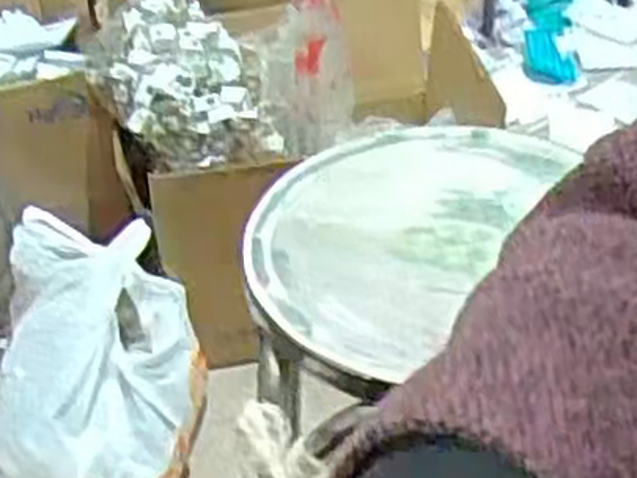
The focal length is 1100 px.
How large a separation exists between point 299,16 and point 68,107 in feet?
1.020

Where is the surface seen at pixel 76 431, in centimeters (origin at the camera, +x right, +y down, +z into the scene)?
(-23.9, 19.1, 108.1)

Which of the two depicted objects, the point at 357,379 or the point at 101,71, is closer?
the point at 357,379

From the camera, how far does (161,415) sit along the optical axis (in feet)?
3.671

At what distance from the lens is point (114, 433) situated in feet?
3.600

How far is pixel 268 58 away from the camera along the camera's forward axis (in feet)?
4.267

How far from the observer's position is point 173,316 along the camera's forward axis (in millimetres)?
1154

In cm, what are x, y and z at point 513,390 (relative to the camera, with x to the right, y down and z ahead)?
(4.3, 3.4, 24.7)

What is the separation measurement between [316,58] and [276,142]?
0.124 meters

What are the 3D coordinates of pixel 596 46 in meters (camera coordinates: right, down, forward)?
(0.495, -0.343, 1.992)

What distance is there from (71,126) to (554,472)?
1171 millimetres

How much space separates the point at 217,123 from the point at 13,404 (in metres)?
0.356

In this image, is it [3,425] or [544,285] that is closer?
[544,285]

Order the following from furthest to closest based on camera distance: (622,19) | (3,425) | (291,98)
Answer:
(622,19)
(291,98)
(3,425)

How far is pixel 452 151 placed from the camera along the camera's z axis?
87.7 cm

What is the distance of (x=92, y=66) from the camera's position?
125.1cm

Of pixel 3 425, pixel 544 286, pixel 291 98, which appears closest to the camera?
pixel 544 286

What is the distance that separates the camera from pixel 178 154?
116.2 cm

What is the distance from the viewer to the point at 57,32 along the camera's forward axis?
150.5 cm

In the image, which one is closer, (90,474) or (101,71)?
(90,474)

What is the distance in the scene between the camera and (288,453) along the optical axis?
2.358 ft

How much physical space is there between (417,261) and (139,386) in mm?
436

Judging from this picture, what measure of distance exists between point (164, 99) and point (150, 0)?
0.502 ft
